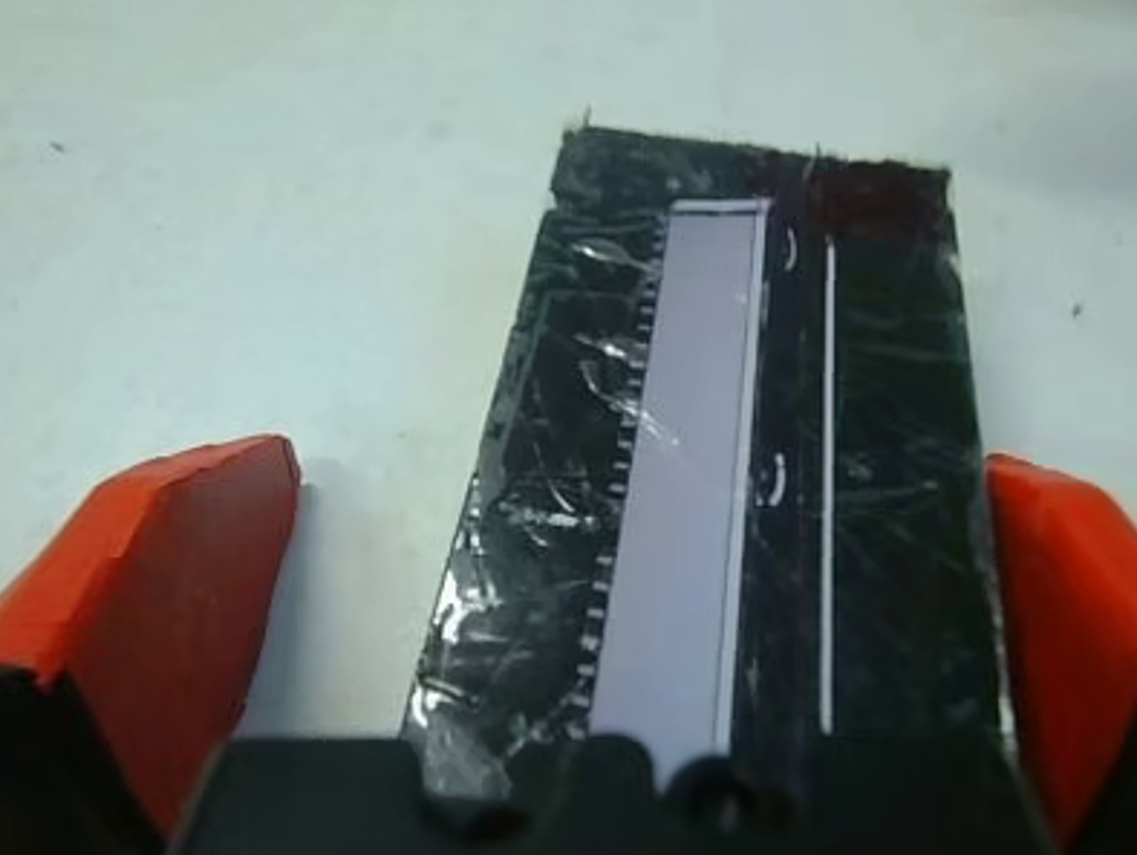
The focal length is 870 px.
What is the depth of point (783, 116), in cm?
15.9
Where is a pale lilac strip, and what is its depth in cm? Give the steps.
Position in the image: (691, 466)
Opposite edges: (626, 484), (744, 493)
Apparent size = sqrt((744 - 626)^2 + (493 - 484)^2) = 118 px
Real size: about 1.3 cm
Depth = focal length * real size / apparent size = 870 * 1.3 / 118 = 9.6 cm
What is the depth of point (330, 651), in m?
0.103
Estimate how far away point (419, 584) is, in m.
0.108
